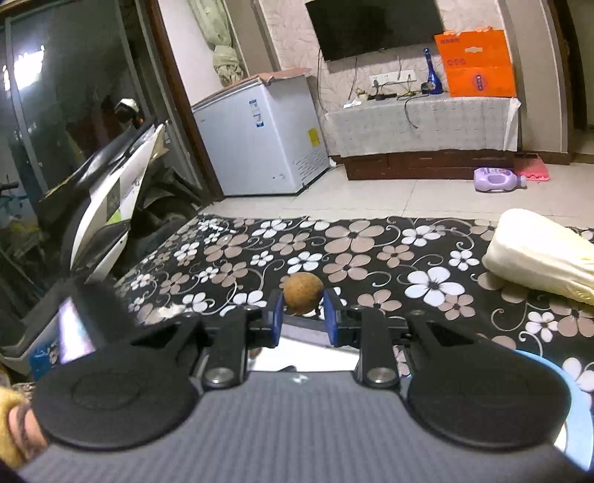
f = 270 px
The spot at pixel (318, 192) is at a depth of 1922 mm.
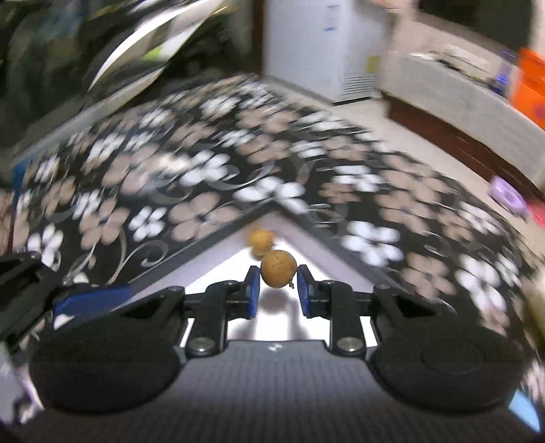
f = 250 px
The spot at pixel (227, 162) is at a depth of 331 mm.
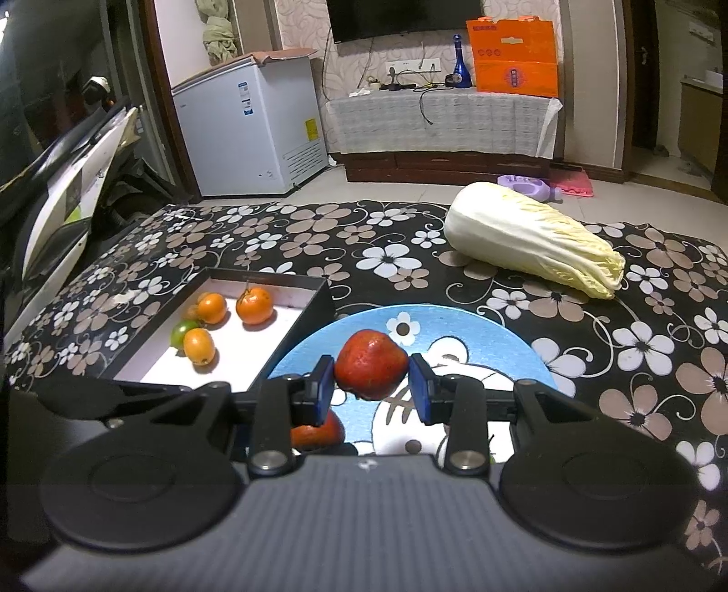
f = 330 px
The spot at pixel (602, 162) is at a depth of 1601 mm.
